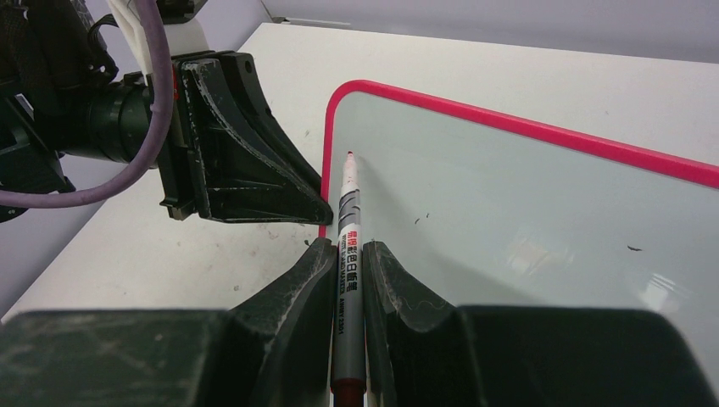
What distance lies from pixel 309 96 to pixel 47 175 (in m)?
0.41

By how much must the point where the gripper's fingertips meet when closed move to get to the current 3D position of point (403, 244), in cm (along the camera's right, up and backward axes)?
(2.8, -0.4, -5.2)

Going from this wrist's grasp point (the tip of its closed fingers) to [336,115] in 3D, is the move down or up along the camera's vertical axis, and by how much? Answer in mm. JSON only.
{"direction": "up", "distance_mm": 68}

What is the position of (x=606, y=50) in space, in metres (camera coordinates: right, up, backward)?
(0.315, 0.192, -0.457)

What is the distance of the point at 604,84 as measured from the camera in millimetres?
419

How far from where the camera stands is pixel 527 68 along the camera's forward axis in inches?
18.54

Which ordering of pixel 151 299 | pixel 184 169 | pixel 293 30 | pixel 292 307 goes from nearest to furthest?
pixel 292 307 < pixel 184 169 < pixel 151 299 < pixel 293 30

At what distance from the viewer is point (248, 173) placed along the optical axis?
0.23 m

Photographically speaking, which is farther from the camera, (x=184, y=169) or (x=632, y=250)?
(x=184, y=169)

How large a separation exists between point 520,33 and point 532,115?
0.16 meters

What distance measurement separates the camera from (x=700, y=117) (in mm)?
361

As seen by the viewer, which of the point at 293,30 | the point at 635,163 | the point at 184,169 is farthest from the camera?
the point at 293,30

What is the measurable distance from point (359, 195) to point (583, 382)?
0.14m

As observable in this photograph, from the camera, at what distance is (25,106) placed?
221 mm

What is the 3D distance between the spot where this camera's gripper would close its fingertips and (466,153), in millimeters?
68

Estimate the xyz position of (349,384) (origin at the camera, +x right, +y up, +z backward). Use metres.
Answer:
(-0.002, -0.046, -0.092)

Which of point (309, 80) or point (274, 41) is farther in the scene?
point (274, 41)

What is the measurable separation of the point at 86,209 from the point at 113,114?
520 mm

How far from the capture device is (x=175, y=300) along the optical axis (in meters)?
0.46

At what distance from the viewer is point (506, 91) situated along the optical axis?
463 mm

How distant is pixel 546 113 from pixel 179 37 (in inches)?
15.28

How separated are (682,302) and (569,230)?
0.04 meters

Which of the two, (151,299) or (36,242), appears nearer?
(151,299)

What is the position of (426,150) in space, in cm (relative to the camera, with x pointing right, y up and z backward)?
(3.3, 2.5, -17.7)

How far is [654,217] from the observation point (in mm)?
128

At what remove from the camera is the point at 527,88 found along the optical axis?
0.45 metres

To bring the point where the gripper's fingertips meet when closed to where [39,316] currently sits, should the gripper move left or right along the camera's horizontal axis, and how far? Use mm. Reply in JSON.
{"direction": "left", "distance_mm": 25}
